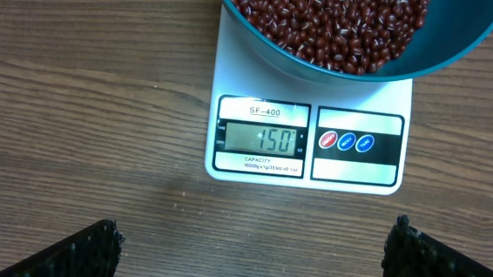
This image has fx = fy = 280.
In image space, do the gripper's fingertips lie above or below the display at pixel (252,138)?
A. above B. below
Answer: B
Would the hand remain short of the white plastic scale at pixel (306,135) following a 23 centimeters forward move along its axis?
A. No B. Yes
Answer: A
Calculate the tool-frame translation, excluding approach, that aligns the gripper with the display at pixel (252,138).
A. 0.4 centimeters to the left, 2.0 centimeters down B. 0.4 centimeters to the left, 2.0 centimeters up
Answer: A
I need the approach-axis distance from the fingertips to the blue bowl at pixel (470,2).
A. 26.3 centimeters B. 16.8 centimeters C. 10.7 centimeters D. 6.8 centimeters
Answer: C
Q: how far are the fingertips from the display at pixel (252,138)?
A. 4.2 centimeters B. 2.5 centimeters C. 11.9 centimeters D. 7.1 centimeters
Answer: C
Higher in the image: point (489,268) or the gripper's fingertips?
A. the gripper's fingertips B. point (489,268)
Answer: A
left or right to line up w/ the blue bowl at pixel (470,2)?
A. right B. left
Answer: A
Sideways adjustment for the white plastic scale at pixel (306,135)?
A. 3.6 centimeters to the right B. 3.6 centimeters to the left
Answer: A
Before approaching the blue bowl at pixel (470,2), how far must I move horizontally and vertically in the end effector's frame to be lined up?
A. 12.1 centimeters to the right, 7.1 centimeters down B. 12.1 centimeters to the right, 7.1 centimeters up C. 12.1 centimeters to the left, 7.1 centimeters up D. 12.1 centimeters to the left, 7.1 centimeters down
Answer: B
